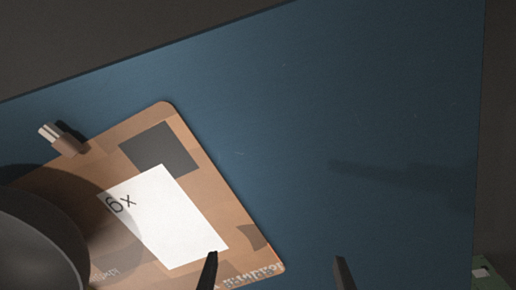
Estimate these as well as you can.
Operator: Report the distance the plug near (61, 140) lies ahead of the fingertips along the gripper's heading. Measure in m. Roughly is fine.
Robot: About 0.11 m
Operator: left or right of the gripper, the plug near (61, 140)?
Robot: Left
